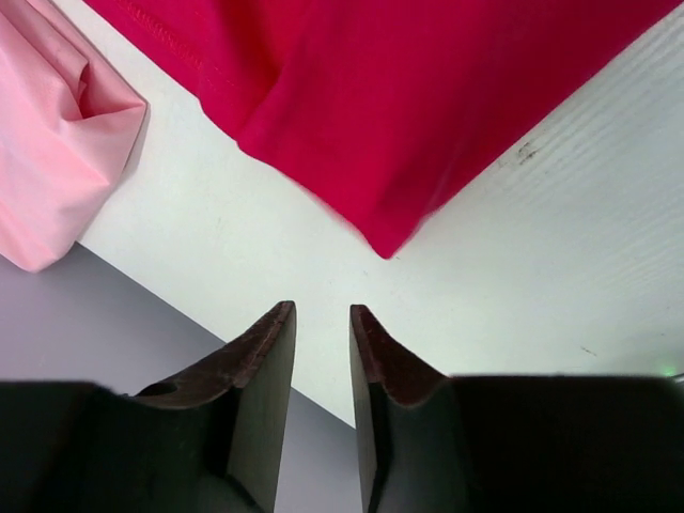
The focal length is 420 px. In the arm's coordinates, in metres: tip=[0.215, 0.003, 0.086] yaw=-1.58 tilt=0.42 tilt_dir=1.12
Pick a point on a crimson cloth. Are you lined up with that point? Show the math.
Crimson cloth: pixel (381, 102)
Going straight down, the gripper lands at: (382, 208)
Gap right in the image ≈ -0.003 m
Gap up in the image ≈ 0.051 m
Image right, in the arm's axes = (cos(yaw), sin(yaw)) = (cos(-1.58), sin(-1.58)) = (-0.009, -1.000)
Image up, in the arm's axes = (-sin(yaw), cos(yaw)) = (1.000, -0.009)
Move = gap right * image right + gap up * image up = -0.003 * (-0.009, -1.000) + 0.051 * (1.000, -0.009) = (0.051, 0.003) m
New position = tip + move = (0.215, 0.003) + (0.051, 0.003) = (0.266, 0.006) m
Distance to move = sqrt(0.051^2 + 0.003^2) = 0.051 m
Lined up (within 0.02 m)? 0.051 >= 0.02, so no
